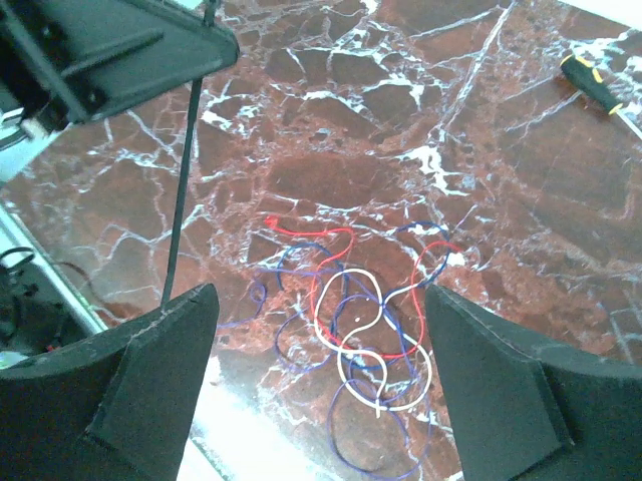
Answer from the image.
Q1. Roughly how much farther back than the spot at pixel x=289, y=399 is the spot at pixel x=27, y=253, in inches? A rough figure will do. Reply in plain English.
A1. Taking the spot at pixel x=289, y=399 as the reference, the spot at pixel x=27, y=253 is farther away by 5 inches.

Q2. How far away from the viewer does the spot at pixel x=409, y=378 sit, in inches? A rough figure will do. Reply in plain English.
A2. The spot at pixel x=409, y=378 has a depth from the camera of 15 inches.

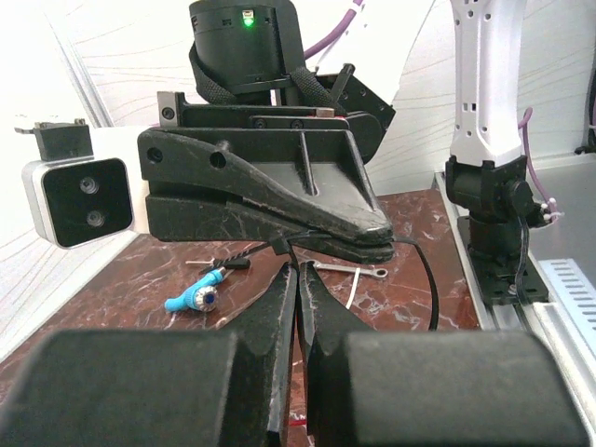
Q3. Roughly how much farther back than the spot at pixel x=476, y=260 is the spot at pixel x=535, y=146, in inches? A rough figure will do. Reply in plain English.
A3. Taking the spot at pixel x=476, y=260 as the reference, the spot at pixel x=535, y=146 is farther away by 9 inches.

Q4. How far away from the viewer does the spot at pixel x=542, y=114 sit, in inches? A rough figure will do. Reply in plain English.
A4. The spot at pixel x=542, y=114 has a depth from the camera of 26 inches.

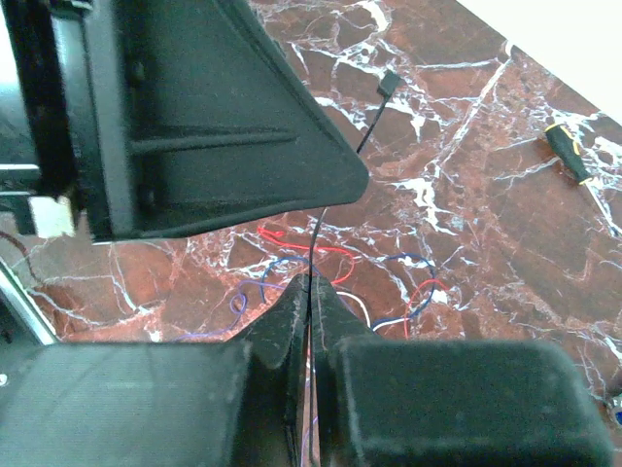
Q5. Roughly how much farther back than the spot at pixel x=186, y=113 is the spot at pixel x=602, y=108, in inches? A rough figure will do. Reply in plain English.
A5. Taking the spot at pixel x=186, y=113 as the reference, the spot at pixel x=602, y=108 is farther away by 17 inches.

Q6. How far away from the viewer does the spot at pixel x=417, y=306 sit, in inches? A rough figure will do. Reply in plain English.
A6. The spot at pixel x=417, y=306 has a depth from the camera of 16 inches.

